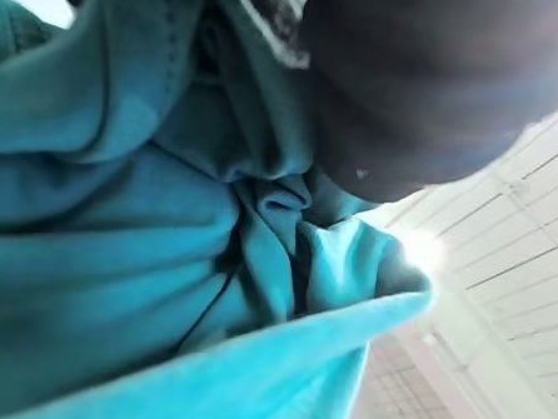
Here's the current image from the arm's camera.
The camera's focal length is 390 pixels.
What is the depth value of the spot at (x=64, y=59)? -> 7 cm
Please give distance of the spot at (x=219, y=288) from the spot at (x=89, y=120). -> 5 cm
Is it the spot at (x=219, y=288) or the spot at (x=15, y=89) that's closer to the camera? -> The spot at (x=15, y=89)
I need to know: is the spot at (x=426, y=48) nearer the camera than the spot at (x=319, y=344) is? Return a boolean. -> True
